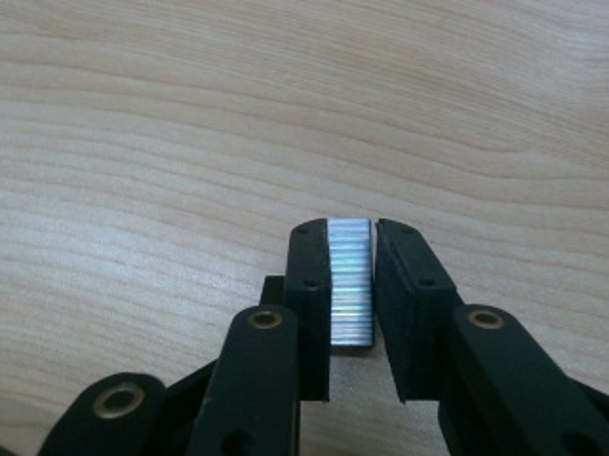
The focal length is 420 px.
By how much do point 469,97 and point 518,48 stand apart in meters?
0.03

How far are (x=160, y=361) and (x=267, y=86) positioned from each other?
96 mm

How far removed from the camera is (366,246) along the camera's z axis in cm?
9.9

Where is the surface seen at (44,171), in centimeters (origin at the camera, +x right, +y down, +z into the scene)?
(-8.3, -1.8, 13.4)

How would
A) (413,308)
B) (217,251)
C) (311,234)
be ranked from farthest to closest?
(217,251) > (311,234) > (413,308)

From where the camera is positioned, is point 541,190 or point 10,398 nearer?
point 10,398

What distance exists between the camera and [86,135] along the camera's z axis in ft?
0.46

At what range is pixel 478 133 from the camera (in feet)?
0.45

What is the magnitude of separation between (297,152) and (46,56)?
0.331ft

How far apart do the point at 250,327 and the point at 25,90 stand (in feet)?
0.44

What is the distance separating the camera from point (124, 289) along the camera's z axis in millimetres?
119

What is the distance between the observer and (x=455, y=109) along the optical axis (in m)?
0.14

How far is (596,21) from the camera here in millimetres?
158

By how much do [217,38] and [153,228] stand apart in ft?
0.26

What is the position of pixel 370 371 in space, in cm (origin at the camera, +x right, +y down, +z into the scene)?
(1.7, 3.8, 10.8)

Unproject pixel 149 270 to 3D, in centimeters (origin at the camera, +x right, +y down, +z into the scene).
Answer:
(-4.5, 1.2, 12.1)

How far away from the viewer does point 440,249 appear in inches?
4.81

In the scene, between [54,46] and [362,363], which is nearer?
[362,363]

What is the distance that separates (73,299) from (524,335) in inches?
4.47

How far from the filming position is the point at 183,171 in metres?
0.13

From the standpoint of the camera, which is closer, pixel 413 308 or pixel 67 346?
pixel 413 308

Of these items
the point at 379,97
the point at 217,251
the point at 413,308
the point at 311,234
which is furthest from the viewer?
the point at 379,97

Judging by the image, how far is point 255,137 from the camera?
13.8 centimetres
